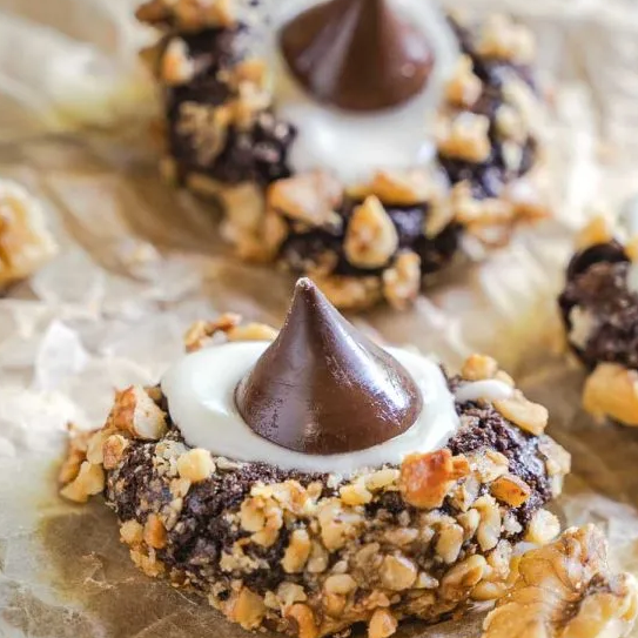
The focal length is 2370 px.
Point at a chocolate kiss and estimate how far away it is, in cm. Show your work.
Pixel: (324, 383)
Edge pixels: (259, 358), (414, 418)
Span in the image = √((414 − 259)² + (418 − 358)²) = 166 px
Physical span ≈ 2.0 cm
Depth = focal length × physical span ÷ span in the image = 2370 × 2.0 ÷ 166 = 28.6 cm
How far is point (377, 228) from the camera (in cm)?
33.1
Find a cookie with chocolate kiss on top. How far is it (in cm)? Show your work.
Pixel: (322, 474)
Edge pixels: (68, 452), (555, 495)
Span in the image = √((555 − 68)² + (495 − 452)²) = 489 px
Physical span ≈ 5.9 cm
Depth = focal length × physical span ÷ span in the image = 2370 × 5.9 ÷ 489 = 28.6 cm
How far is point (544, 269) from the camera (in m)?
0.350
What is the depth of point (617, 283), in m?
0.322
